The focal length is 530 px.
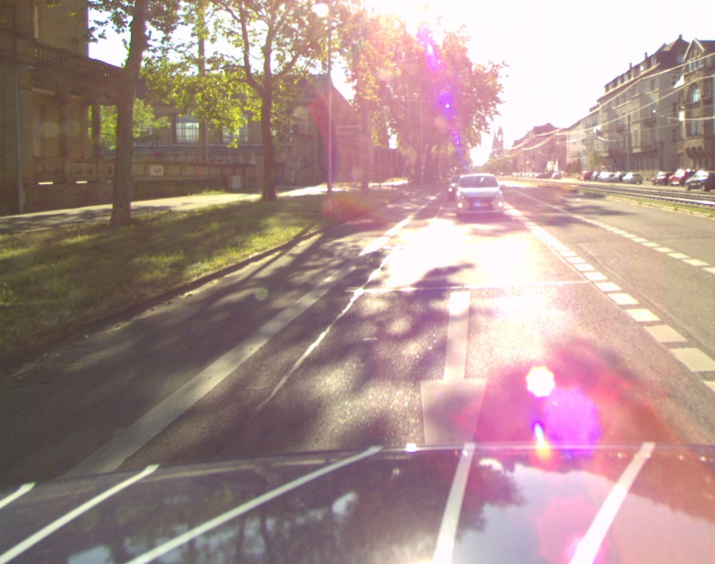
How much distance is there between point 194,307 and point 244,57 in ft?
61.7

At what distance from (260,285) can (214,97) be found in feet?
56.6

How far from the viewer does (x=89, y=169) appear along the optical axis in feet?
71.9

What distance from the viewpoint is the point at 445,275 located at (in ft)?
28.5

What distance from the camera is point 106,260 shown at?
34.7ft

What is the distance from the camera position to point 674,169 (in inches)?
2469

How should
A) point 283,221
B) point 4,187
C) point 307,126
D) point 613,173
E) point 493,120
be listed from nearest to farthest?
point 283,221 < point 4,187 < point 307,126 < point 493,120 < point 613,173

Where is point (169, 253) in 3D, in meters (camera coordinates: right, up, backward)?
(-3.41, 0.65, -11.18)

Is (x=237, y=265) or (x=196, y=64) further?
(x=196, y=64)

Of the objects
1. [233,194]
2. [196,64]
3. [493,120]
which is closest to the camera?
[196,64]

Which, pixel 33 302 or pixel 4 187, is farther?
pixel 4 187

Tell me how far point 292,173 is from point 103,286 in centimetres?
3907

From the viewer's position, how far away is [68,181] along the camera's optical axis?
818 inches

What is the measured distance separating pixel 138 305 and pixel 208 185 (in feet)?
81.1

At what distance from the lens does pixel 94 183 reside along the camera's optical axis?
2212 cm

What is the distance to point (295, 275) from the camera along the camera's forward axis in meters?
9.54

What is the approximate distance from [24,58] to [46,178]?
3.90 metres

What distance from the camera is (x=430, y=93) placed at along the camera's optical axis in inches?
2079

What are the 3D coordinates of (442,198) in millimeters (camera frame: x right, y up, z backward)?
(5171, 4890, -30545)

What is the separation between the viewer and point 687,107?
51047 millimetres

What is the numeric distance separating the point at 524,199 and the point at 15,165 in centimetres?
2010

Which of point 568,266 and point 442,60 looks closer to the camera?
point 568,266

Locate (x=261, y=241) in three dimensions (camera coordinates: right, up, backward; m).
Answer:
(-2.03, 1.00, -12.74)
